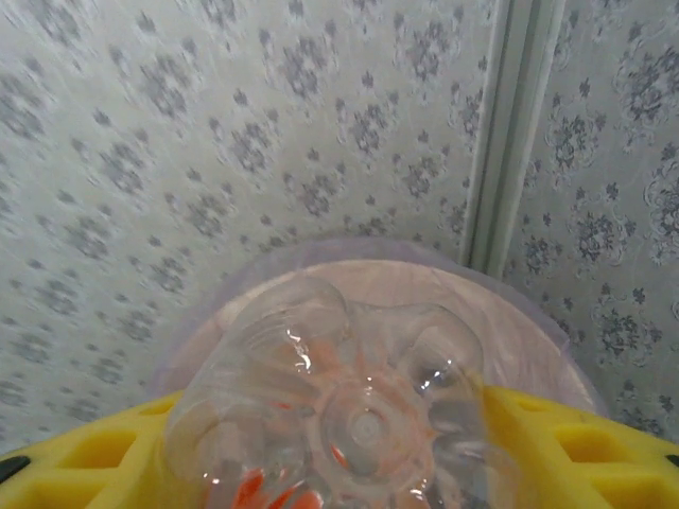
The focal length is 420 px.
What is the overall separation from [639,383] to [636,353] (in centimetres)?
2.6

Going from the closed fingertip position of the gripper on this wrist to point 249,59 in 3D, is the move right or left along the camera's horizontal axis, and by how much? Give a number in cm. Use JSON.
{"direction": "left", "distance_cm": 7.7}

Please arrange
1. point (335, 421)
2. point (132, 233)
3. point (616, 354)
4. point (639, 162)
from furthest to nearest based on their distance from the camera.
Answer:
1. point (132, 233)
2. point (616, 354)
3. point (639, 162)
4. point (335, 421)

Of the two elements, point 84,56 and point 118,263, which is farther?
point 118,263

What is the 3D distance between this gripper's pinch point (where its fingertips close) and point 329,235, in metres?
0.387

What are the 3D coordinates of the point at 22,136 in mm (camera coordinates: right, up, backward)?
(-262, 98, -338)

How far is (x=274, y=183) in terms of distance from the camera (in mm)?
420

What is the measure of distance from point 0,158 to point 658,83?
50.5 cm

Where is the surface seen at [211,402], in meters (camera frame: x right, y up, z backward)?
(-0.024, -0.027, -0.076)

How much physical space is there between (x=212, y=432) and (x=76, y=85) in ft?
1.172

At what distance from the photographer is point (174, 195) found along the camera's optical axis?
40.1 cm

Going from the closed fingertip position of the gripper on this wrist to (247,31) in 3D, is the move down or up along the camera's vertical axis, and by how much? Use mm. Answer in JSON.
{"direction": "up", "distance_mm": 216}

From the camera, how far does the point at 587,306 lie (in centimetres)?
38.9

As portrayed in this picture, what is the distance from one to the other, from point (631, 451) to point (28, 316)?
54.0cm

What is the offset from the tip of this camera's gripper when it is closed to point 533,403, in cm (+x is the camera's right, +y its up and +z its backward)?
(3.6, 0.7, 1.4)

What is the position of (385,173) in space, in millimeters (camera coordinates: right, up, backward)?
(48, 87, -444)

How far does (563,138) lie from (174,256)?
1.312ft

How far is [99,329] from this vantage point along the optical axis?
47.5cm

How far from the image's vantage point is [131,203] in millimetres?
395

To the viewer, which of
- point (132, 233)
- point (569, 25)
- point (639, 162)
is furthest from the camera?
point (132, 233)

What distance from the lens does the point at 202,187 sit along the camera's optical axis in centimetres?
40.3

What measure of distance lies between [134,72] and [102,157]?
3.23 inches

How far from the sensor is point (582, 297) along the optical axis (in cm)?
39.1

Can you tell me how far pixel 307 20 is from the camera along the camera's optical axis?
1.108ft

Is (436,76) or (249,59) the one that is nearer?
(249,59)

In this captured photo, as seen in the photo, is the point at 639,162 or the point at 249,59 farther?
the point at 249,59

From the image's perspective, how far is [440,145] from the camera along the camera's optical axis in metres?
0.439
